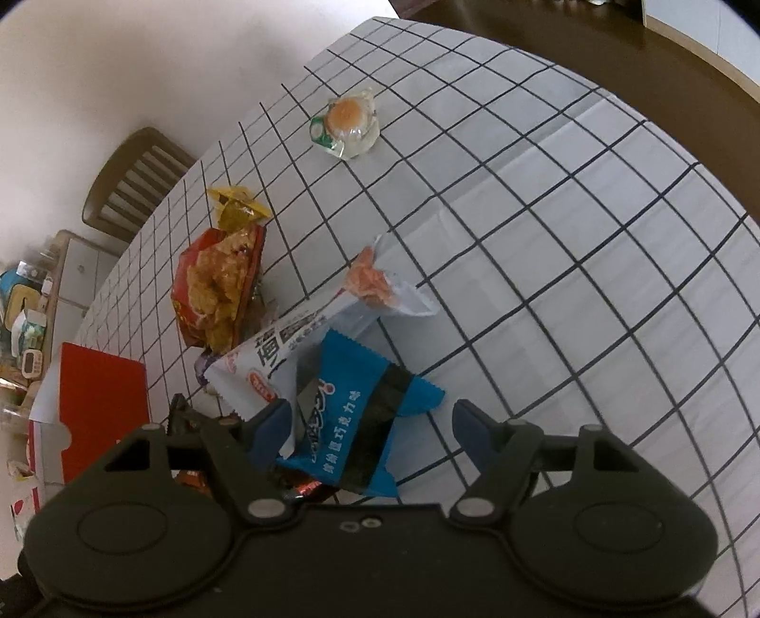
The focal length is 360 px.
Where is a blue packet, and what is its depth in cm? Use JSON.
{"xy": [344, 449], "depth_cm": 15.6}
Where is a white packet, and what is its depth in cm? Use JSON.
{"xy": [254, 374], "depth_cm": 16.5}
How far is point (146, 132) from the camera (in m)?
0.67
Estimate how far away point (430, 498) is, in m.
0.17
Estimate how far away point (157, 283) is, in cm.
36.3
